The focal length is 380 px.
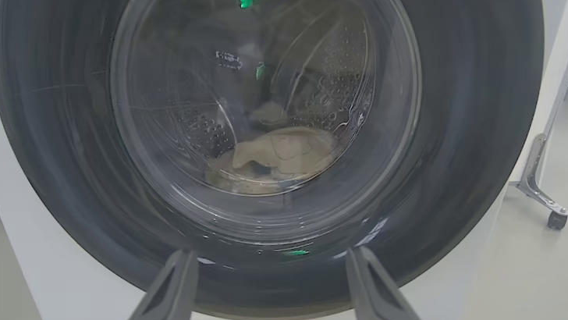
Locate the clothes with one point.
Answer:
(277, 155)

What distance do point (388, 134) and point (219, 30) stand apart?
19.7 centimetres

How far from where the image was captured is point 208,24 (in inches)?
14.80

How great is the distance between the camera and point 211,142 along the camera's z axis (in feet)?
1.378

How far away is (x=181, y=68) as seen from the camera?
387 millimetres

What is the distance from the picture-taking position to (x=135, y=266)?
1.278 feet

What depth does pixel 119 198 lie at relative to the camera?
0.374 metres

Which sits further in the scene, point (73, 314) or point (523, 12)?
point (73, 314)

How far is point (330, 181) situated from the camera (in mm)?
425

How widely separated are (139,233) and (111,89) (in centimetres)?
14.5

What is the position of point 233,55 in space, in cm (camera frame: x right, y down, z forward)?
(-5.0, -10.2, 39.3)

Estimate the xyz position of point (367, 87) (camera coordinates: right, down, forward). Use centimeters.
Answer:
(8.4, -7.2, 40.1)

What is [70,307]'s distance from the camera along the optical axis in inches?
17.56

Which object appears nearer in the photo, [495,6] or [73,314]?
[495,6]

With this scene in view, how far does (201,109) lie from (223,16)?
0.092m

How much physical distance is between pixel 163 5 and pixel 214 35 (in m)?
0.053

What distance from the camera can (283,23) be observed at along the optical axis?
380mm
